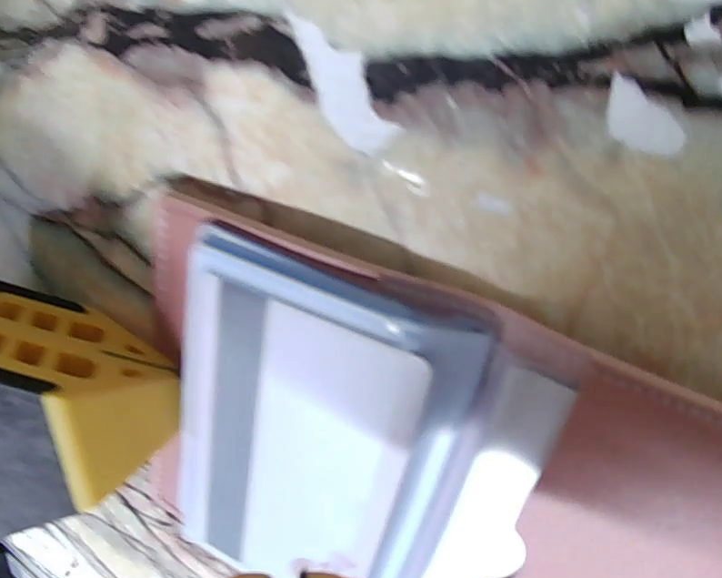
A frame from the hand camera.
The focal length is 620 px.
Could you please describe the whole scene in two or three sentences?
An open pink case that looks like a wallet lies on a cream and tan marbled surface with dark veins, holding a clear plastic sleeve with a pale card-like insert that has a grey stripe. A yellow piece with rectangular holes, likely a gripper finger, reaches in from the left. A few small white scraps are visible near the top, and the view is slightly blurry with bright glare near the bottom.
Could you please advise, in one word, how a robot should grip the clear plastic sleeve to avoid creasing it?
Gently
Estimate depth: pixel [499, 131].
10.4 cm
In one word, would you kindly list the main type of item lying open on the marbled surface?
Wallet
